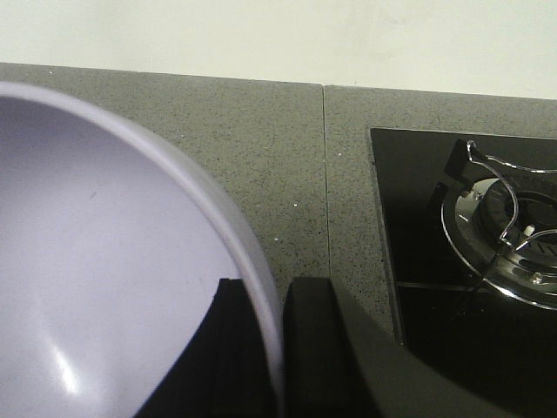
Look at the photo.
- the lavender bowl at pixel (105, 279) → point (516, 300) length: 37 cm
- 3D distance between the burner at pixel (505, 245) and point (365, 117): 26 cm
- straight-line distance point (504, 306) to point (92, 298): 36 cm
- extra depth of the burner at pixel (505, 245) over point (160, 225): 25 cm
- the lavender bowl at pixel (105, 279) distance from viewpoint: 17 cm
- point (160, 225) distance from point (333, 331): 8 cm
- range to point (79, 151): 14 cm
